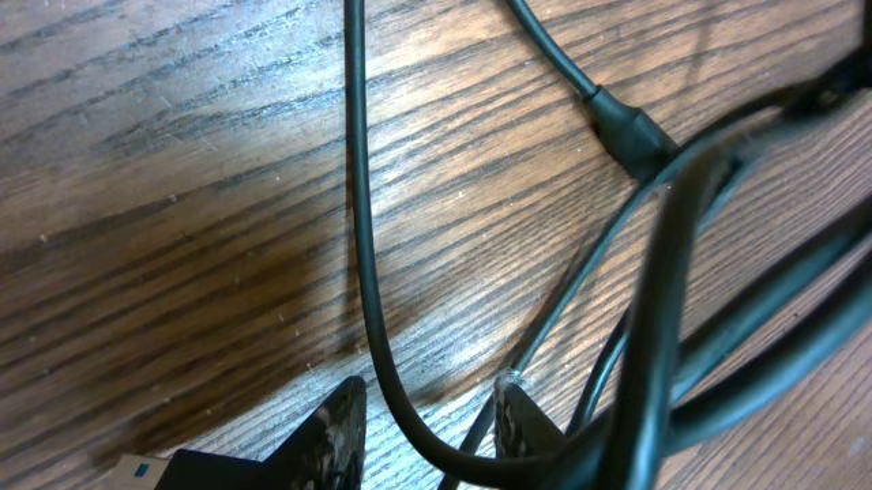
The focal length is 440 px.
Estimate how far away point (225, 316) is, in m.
0.102
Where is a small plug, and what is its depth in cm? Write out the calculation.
Position in the image: (641, 144)
Edges: (607, 151), (646, 113)
Apparent size = √((646 − 607)² + (151 − 113)²) = 54 px
Physical size ≈ 1.6 cm
Distance from the camera = focal length × physical size / apparent size = 440 × 1.6 / 54 = 13.0 cm
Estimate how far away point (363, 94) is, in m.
0.105
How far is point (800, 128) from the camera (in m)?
0.169
